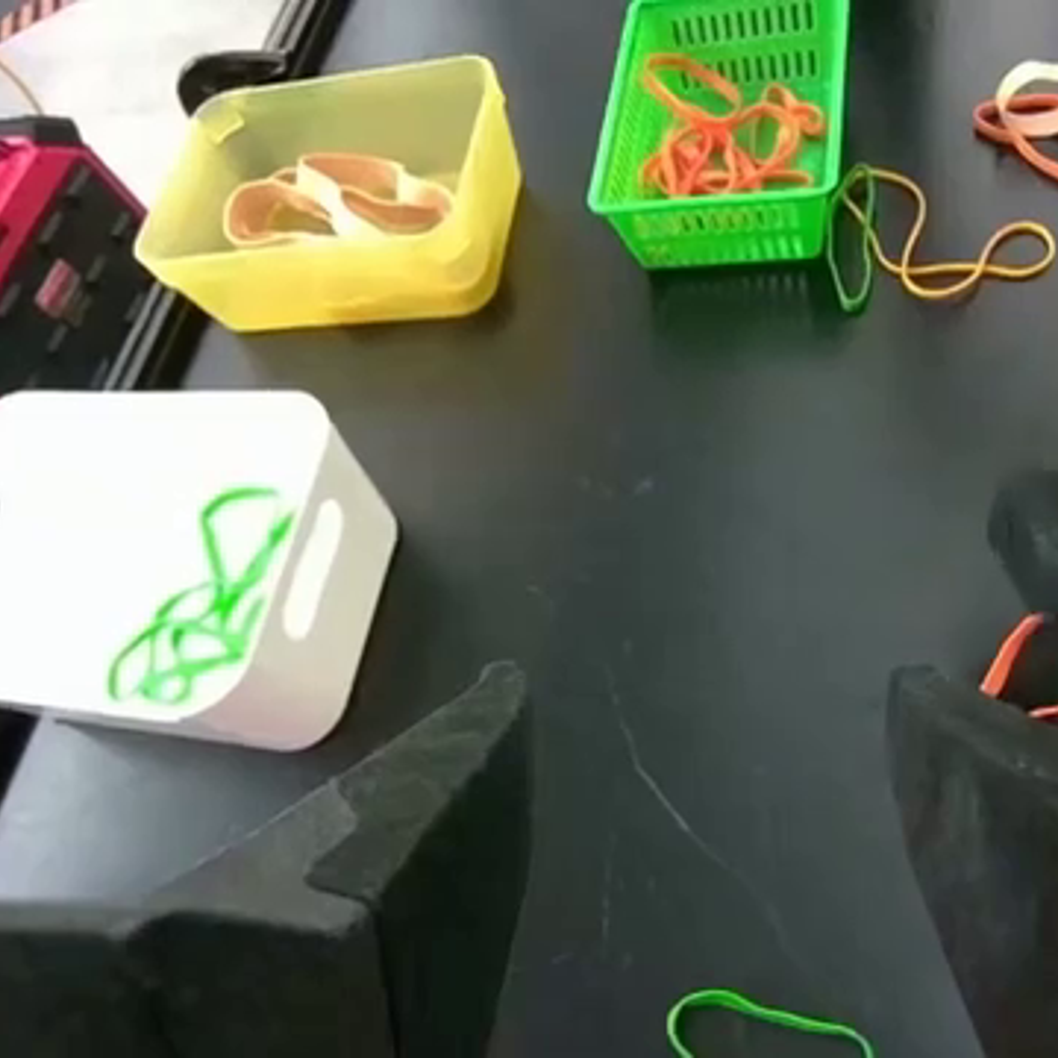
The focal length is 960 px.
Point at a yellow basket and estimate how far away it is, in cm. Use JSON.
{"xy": [421, 116], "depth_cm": 52.6}
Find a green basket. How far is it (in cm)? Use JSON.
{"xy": [695, 230], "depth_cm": 44.6}
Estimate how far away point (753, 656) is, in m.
0.38
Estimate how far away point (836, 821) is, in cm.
34.4
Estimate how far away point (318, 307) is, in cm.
50.9
